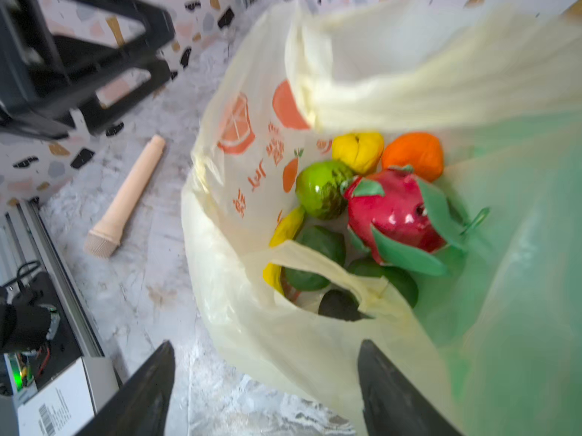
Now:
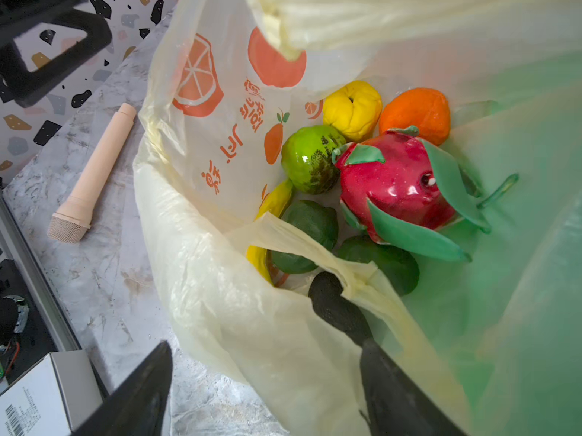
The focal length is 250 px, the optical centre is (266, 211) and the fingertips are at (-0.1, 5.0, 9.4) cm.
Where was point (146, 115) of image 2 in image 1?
[196, 153]
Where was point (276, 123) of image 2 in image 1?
[293, 158]
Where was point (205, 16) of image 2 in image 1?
[247, 79]
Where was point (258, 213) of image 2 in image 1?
[274, 235]
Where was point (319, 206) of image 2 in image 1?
[328, 231]
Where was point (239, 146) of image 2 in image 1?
[262, 177]
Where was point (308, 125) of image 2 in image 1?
[320, 160]
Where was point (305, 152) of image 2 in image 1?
[317, 183]
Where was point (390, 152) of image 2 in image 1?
[390, 186]
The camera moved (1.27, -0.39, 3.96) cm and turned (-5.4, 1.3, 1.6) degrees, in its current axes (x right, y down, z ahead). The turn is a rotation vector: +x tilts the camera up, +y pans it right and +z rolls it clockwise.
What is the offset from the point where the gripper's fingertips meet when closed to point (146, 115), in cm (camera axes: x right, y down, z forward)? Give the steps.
Same point in image 1: (196, 153)
Lens distortion: small
Corrected for the turn = (196, 153) rotated by (5.4, -1.3, -1.6) degrees = (186, 129)
Disparity in x = 186 − 146 = 40 px
Pixels from centre = 186 − 266 = -80 px
Depth = (focal length × move right − pixels from centre × move ahead) ÷ disparity = (250 × 1.27 − (-80) × 3.96) ÷ 40 = (317.5 − (-316.8)) ÷ 40 = 634.3 ÷ 40 = 15.9 cm
Right of the camera ≈ -7.6 cm
Down from the camera ≈ -5.7 cm
Offset = (right, down, depth) − fingertips = (-7.6, -5.7, 15.9) − (-0.1, 5.0, 9.4) = (-7.5, -10.7, 6.5) cm
Is that point where the fingertips would close? no
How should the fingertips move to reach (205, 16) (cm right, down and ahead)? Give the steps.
Same point in image 1: (247, 79)
Lens distortion: small
Corrected for the turn = (247, 79) rotated by (5.4, -1.3, -1.6) degrees = (236, 48)
Disparity in y = 48 − 16 = 32 px
Pixels from centre = 48 − 211 = -163 px
Depth = (focal length × move down − pixels from centre × move ahead) ÷ disparity = (250 × (-0.39) − (-163) × 3.96) ÷ 32 = (-97.5 − (-645.48)) ÷ 32 = 547.98 ÷ 32 = 17.1 cm
Right of the camera ≈ -4.2 cm
Down from the camera ≈ -12.6 cm
Offset = (right, down, depth) − fingertips = (-4.2, -12.6, 17.1) − (-0.1, 5.0, 9.4) = (-4.1, -17.6, 7.7) cm
Is that point where the fingertips would close? no
